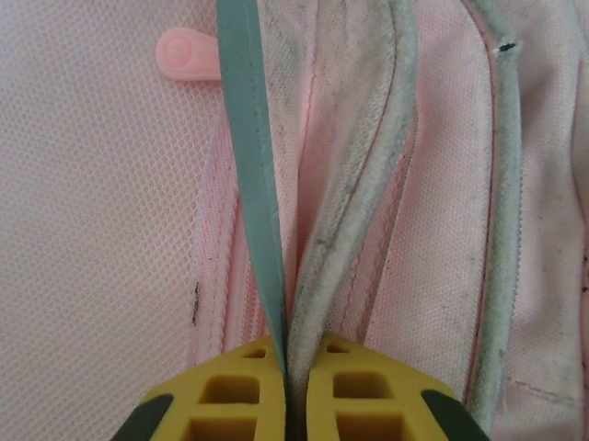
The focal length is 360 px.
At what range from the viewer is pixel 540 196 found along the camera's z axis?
0.367 ft

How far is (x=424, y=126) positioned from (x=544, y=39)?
0.180 feet

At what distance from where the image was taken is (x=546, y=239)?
0.111 meters

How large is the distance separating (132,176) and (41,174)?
25 mm

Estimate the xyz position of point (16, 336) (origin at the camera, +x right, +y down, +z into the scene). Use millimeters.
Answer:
(-72, 30, 93)

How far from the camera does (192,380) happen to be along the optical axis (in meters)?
0.068

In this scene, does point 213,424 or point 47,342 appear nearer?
point 213,424

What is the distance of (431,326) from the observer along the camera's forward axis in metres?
0.095

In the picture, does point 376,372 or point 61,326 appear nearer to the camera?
point 376,372

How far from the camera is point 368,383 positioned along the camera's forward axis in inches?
2.85

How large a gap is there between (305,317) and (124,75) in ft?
0.271

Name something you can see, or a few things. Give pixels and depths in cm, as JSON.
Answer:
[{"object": "teal strip", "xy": [248, 165], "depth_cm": 8.3}]

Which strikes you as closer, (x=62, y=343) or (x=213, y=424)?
(x=213, y=424)

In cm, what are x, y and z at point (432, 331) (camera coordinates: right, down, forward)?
(3.7, 2.9, 9.4)

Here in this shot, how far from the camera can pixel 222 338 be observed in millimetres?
93

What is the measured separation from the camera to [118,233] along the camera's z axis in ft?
0.318

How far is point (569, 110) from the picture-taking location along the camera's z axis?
112 mm
